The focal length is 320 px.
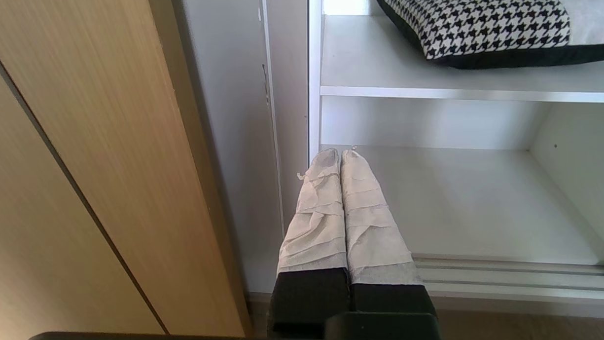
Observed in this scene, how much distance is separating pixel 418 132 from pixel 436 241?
1.269 feet

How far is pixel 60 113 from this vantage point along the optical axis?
0.990 ft

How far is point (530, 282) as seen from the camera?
2.382 feet

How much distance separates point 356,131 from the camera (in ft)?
3.53

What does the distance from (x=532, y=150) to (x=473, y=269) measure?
1.739 feet

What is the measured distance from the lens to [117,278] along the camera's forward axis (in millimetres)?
464

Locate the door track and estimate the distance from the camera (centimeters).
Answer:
(507,275), 74.2 centimeters

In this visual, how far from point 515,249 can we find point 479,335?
232 mm

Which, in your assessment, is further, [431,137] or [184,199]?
[431,137]

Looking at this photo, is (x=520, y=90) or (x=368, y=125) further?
(x=368, y=125)

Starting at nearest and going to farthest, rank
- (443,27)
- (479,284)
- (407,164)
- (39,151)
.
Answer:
(39,151) → (443,27) → (479,284) → (407,164)

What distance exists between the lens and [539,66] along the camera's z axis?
22.45 inches

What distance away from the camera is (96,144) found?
322mm

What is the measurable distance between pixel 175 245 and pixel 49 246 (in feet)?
0.55

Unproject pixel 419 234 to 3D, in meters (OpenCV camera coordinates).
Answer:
(0.307, 0.167, 0.837)

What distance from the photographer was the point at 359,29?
74.7cm

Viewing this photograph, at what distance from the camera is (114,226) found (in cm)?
39.6

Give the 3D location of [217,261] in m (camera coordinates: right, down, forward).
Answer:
(-0.111, 0.120, 0.426)
